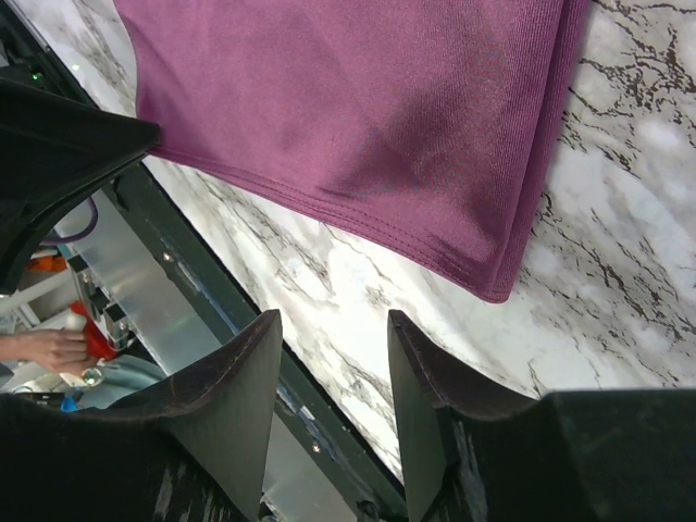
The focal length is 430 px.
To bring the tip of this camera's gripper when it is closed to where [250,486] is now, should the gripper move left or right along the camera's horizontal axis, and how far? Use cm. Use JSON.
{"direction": "left", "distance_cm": 1.8}

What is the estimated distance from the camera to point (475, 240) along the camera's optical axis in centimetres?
15.7

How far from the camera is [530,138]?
12.4 cm

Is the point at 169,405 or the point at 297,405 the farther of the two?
the point at 297,405

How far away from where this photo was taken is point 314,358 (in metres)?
0.323

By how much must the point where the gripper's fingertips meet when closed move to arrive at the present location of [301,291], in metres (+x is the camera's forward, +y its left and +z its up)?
(0.132, 0.026, 0.001)

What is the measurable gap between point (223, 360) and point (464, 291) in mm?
114

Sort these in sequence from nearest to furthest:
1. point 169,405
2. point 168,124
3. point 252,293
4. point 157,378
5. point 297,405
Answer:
point 169,405 < point 168,124 < point 252,293 < point 297,405 < point 157,378

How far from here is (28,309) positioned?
1.862m

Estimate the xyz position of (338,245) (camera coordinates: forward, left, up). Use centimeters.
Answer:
(22.6, 0.6, 0.9)

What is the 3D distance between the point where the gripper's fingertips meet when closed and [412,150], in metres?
0.068

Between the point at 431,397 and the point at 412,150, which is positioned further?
the point at 412,150

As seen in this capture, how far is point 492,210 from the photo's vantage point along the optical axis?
145 mm

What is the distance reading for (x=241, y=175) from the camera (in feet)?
0.806

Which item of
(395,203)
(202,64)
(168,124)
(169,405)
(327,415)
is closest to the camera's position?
(169,405)

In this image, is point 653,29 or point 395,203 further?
point 395,203

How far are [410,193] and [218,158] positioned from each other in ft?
0.443

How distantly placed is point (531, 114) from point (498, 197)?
29mm

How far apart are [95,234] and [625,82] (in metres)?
0.673

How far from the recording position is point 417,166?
0.159 metres

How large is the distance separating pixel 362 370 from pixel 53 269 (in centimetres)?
217.1

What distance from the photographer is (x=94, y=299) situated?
86.4 cm

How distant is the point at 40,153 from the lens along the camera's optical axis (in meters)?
0.214

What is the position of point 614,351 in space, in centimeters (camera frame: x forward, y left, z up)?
(14.8, -9.2, -3.1)

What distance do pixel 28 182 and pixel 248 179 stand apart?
0.351 ft

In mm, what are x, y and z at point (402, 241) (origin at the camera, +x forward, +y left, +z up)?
(186, -22, 9)

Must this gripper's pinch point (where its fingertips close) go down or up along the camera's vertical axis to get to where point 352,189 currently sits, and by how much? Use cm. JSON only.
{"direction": "up", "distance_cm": 5.2}
